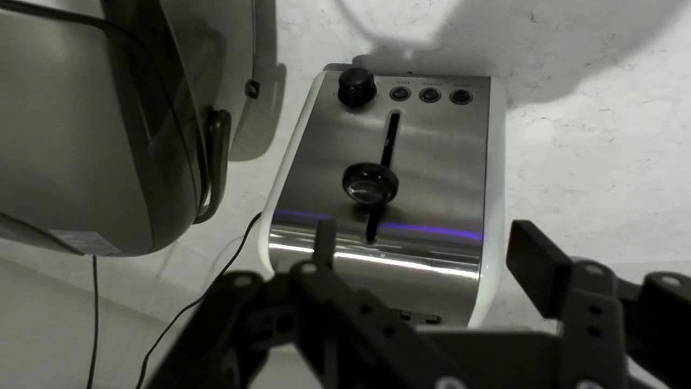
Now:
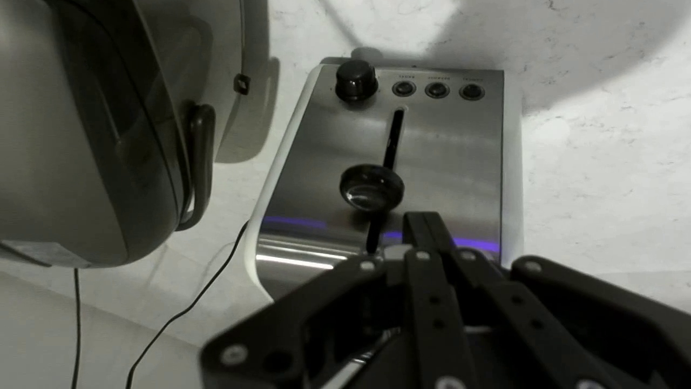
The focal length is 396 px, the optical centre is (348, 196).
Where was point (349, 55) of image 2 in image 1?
[350, 61]
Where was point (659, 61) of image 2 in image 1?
[632, 68]
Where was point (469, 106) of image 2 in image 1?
[458, 109]
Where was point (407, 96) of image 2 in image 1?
[403, 101]
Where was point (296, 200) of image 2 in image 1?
[303, 195]
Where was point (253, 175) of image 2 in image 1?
[261, 173]
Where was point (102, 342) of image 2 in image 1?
[116, 333]
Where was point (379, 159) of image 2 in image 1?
[377, 157]
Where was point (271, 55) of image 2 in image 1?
[278, 61]
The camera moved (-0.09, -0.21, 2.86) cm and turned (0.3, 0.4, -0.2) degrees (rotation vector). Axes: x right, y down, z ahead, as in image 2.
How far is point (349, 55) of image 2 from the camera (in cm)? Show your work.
Match in image 1: (350, 61)
Lens distortion: small
Without the rotation = (350, 61) rotated by (-0.3, -0.4, 0.2) degrees = (348, 63)
Shift in y = 63 - 55 = 8 px, too small to triangulate
Depth ≈ 31.8 cm
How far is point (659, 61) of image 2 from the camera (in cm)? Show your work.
Match in image 1: (632, 68)
Lens distortion: small
Without the rotation = (632, 68) rotated by (-0.3, -0.4, 0.2) degrees = (628, 72)
Shift in x = 628 - 659 = -31 px
Pixels from centre = 628 - 348 = 280 px
Depth = (focal length × move right - pixels from centre × move ahead) / shift = (396 × (-0.09) - 280 × 2.86) / (-31) = (-35.64 - 800.8) / (-31) = -836.44 / (-31) = 27.0 cm
